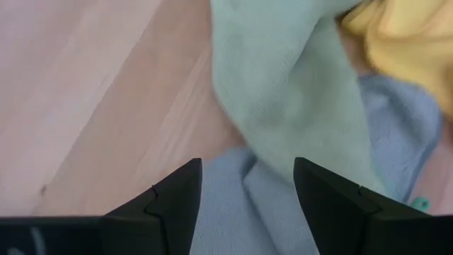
sideways offset of the grey cloth at (250, 222) from fingertips ... 0.3 centimeters right
finger alignment to the pale green towel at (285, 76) ... 2.6 centimeters right; 3.7 centimeters up
fingertip plane to the grey cloth at (250, 222) ... 1.5 centimeters
the grey cloth at (250, 222) up/down offset (gripper frame) ... 4.5 centimeters down
the pale green towel distance along gripper axis ... 5.3 centimeters
